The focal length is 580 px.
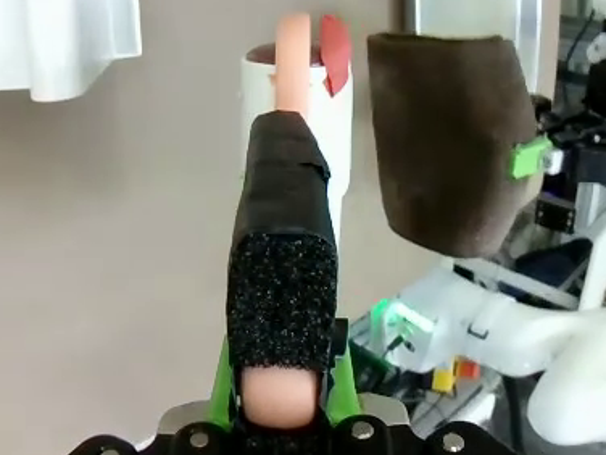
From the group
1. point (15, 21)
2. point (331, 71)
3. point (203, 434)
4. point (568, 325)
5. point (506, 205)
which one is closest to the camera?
point (203, 434)

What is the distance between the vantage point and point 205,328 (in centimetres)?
49.1

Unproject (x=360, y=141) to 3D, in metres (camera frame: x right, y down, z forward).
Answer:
(0.056, -0.082, 0.556)

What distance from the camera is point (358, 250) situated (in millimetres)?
614

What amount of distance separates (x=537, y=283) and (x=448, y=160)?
6.799ft

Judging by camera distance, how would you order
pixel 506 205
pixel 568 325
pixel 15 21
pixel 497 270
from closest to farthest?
pixel 15 21 < pixel 506 205 < pixel 568 325 < pixel 497 270

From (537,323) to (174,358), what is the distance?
60.4 cm

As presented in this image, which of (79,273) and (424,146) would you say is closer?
(79,273)

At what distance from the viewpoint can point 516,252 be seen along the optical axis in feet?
8.906

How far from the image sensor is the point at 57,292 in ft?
1.240

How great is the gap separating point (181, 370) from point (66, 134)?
0.235 metres

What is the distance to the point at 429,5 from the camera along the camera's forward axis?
571 mm

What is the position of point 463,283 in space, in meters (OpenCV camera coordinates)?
(0.267, 0.094, 0.950)

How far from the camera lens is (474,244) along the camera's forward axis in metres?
0.438

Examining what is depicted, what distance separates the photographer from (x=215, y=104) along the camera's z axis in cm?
42.2

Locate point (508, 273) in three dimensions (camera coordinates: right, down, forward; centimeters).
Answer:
(87.8, 20.4, 240.1)

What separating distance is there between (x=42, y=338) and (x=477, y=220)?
32.7cm

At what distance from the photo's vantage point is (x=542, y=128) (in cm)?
41.6

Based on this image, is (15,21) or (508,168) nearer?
(15,21)

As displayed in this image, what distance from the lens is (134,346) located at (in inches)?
17.37

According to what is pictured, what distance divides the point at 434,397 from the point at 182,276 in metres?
0.843

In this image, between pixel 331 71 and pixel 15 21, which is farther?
pixel 15 21

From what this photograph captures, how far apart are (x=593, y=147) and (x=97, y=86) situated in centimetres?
35.3
